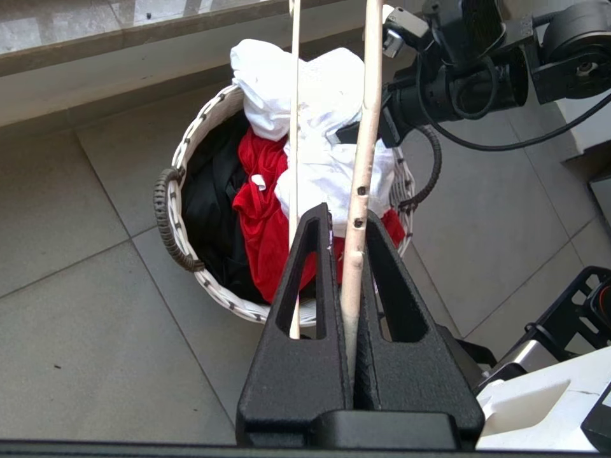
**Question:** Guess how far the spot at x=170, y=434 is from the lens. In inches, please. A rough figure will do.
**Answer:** Close to 31 in.

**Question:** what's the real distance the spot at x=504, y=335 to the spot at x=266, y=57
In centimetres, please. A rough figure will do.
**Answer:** I'd say 107 cm.

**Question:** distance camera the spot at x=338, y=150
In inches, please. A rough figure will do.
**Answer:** It's roughly 21 in from the lens.

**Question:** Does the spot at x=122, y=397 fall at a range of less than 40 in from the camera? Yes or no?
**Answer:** Yes

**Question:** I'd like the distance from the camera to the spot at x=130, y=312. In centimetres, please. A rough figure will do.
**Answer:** Depth: 80 cm.

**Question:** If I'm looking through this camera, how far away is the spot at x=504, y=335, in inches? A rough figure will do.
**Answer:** That's 48 in.

